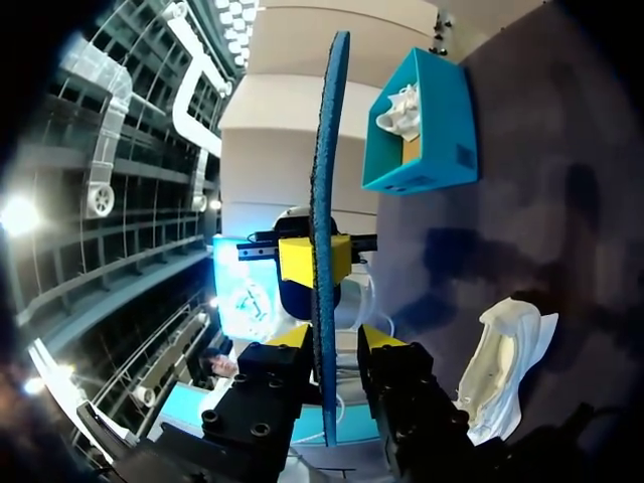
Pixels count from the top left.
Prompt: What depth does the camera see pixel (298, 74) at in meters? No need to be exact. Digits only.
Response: 1.5

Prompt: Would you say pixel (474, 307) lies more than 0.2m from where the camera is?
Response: yes

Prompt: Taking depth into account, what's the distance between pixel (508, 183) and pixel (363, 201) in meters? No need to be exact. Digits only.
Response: 1.7

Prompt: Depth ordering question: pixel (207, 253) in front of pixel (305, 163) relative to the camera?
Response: no

